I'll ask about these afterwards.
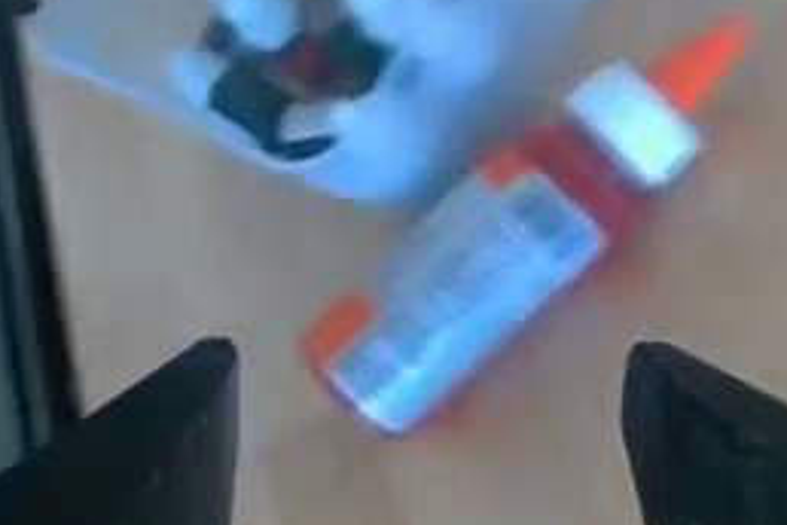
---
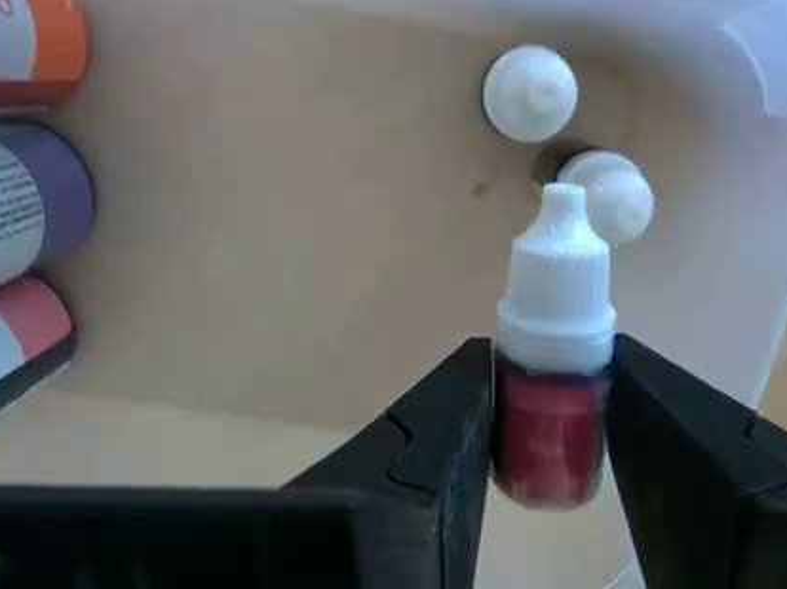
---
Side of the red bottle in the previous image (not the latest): right.
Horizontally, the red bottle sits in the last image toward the right.
